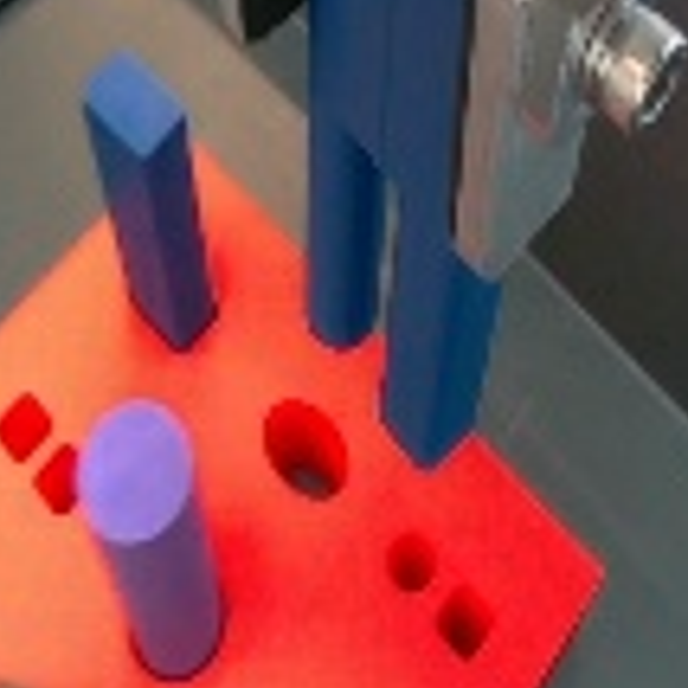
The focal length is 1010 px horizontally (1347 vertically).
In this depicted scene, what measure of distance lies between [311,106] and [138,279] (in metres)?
0.235

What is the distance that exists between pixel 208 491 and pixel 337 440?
54 mm

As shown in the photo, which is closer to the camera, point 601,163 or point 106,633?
point 106,633

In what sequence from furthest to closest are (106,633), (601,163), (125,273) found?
(601,163), (125,273), (106,633)

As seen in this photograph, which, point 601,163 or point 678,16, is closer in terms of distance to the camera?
point 678,16

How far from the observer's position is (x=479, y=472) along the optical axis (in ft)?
1.293

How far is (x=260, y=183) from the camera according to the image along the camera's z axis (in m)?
0.502

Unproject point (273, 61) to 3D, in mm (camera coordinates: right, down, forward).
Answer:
(-38, -113, 528)

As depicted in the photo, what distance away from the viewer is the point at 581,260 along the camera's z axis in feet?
1.535

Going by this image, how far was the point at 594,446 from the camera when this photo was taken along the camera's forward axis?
0.454 meters

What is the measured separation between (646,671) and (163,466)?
23.2 cm

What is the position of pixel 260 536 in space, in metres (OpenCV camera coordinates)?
(-0.032, 0.054, 0.383)

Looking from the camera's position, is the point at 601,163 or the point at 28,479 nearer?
the point at 28,479

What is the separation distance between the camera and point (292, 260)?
428 millimetres

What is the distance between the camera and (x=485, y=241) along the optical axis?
0.439 feet

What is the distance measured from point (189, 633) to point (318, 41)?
21.1cm

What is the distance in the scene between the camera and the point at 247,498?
389mm

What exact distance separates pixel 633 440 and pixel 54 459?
0.824ft

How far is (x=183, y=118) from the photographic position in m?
0.330

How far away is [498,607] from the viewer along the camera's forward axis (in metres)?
0.375

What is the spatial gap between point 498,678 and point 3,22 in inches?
14.54

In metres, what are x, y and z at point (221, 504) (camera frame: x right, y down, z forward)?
(-0.047, 0.046, 0.387)

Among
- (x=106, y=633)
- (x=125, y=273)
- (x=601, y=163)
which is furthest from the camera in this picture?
(x=601, y=163)
